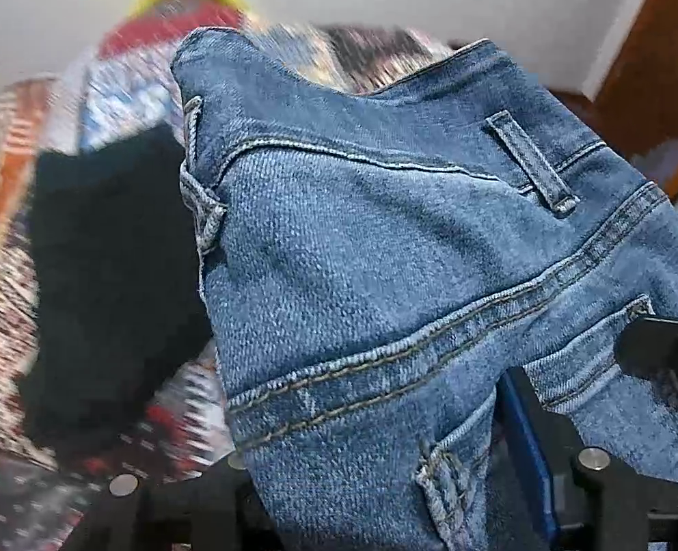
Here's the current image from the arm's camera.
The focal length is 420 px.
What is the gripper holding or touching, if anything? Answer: The gripper is holding a pair of blue jeans.
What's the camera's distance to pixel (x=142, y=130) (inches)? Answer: 17.3
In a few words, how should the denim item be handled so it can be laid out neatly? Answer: Hold the waistband and smooth it flat.
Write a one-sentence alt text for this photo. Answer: Blue denim jeans held up by a black gripper above a patterned cloth with a dark folded item on it.
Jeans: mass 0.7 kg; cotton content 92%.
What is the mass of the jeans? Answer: The jeans have a mass of 0.7 kg.
